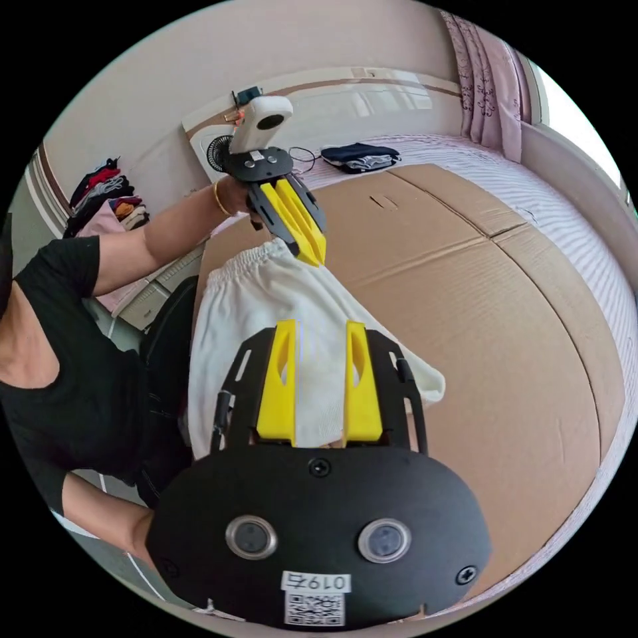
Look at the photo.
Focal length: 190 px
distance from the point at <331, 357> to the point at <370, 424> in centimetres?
21.7 centimeters

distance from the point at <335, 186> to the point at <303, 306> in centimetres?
63.9 centimeters

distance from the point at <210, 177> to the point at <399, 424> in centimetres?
162.1 centimeters

